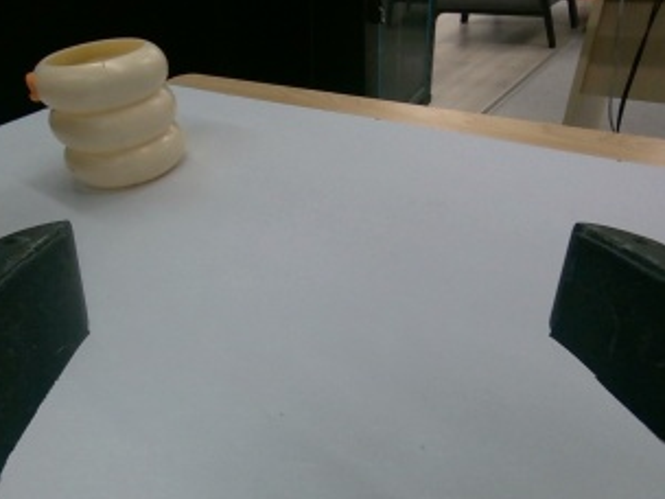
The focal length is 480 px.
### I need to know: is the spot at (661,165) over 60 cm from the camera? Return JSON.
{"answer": false}

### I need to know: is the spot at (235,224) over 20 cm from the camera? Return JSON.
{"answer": true}

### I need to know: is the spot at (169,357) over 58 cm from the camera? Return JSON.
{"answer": false}

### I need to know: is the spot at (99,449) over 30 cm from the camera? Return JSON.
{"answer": false}

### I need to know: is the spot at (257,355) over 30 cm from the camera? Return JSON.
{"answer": false}

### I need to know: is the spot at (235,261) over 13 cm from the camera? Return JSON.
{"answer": true}

